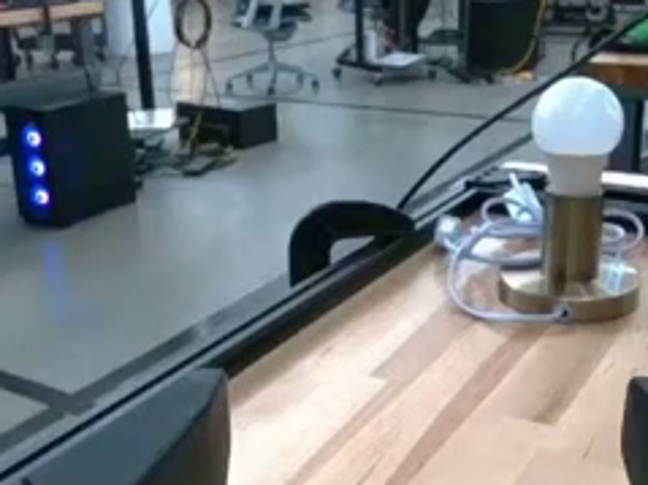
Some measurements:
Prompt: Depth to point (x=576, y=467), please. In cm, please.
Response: Depth: 42.0 cm.

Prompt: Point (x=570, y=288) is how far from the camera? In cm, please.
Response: Roughly 59.5 cm.

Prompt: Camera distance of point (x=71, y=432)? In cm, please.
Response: Close to 44.6 cm.

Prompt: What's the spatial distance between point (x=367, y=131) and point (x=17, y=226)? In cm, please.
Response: Straight line: 180.1 cm.

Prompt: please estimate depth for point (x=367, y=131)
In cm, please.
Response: Its depth is about 436.6 cm.

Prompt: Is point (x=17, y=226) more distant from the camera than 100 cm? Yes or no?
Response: yes

